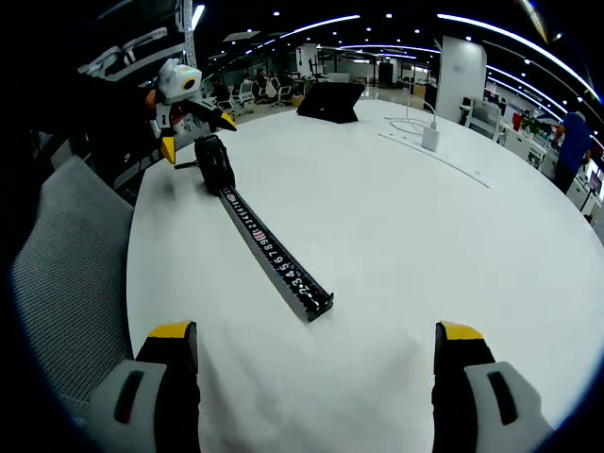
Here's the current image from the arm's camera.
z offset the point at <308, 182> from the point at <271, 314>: 13.5 centimeters
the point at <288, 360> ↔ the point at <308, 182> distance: 23.4 centimeters
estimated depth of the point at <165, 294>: 16.6 centimeters
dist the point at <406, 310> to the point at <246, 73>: 609.3 centimeters
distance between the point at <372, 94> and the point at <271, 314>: 594.0 centimeters
